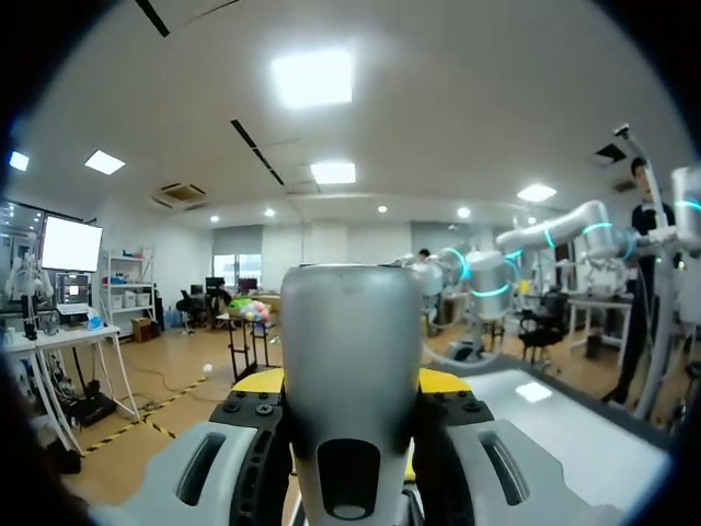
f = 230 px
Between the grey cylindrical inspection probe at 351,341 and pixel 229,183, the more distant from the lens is pixel 229,183.
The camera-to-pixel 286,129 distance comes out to 2.05m.
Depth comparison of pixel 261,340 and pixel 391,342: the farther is pixel 261,340.
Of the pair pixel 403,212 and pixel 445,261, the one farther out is pixel 403,212.
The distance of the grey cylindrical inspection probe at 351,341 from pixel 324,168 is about 3.29m.
